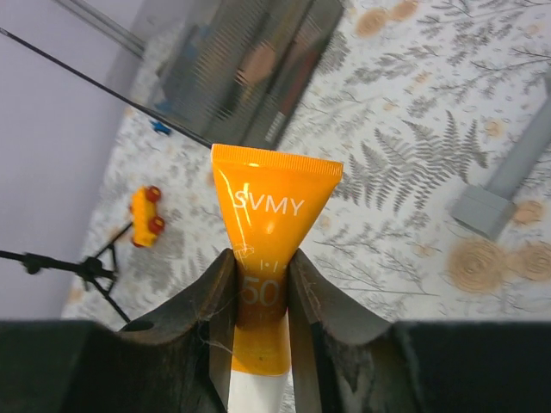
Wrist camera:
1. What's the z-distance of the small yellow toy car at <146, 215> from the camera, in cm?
The depth is 59cm.
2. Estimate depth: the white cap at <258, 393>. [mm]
Roughly 152mm from the viewpoint.
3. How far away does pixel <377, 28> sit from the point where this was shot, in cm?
It's about 45cm away.
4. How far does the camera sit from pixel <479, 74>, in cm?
Roughly 35cm.
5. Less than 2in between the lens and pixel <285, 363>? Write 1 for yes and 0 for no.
0
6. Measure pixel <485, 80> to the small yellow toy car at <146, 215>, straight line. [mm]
I get 489mm.
